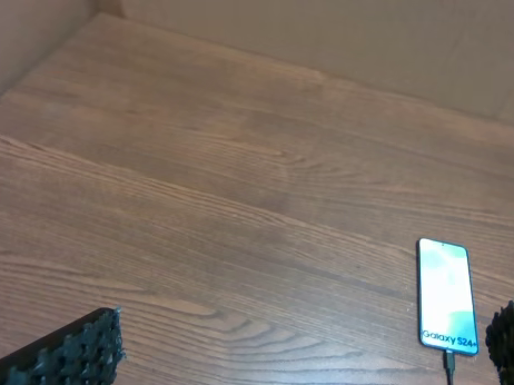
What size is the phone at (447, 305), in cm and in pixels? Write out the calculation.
Physical span: about 15.3 cm
Edges: (446, 243), (449, 350)
Apparent span = sqrt((449 - 446)^2 + (350 - 243)^2) = 107 px
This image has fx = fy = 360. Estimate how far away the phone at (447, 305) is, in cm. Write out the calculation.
Distance = focal length * physical span / apparent span = 360 * 15.3 / 107 = 51.5 cm
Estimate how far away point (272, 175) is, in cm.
57.5
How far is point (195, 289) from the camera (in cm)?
45.3
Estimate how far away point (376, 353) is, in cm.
44.0
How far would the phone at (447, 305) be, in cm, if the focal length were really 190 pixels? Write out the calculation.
Distance = focal length * physical span / apparent span = 190 * 15.3 / 107 = 27.2 cm
